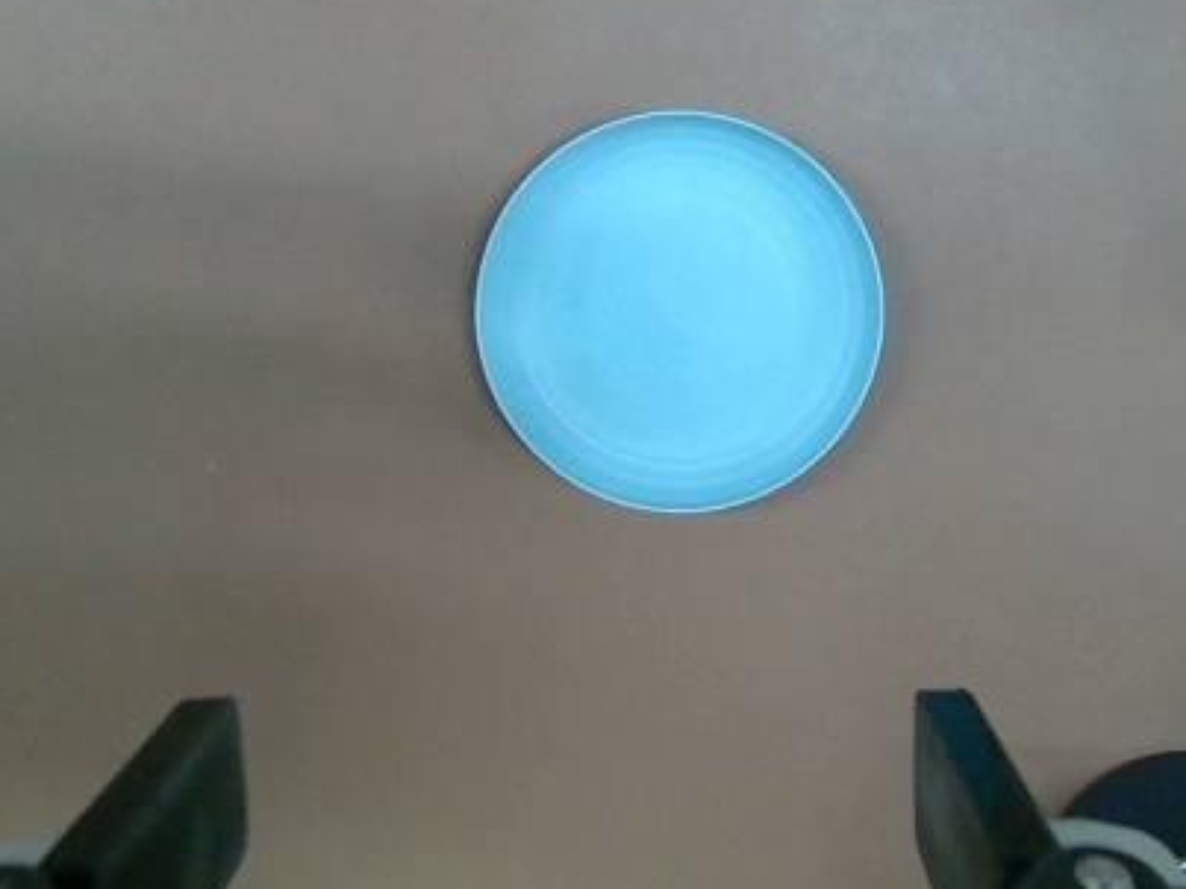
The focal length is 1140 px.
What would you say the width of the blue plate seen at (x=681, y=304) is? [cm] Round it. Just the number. 20
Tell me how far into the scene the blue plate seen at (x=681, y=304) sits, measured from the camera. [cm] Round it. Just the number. 57
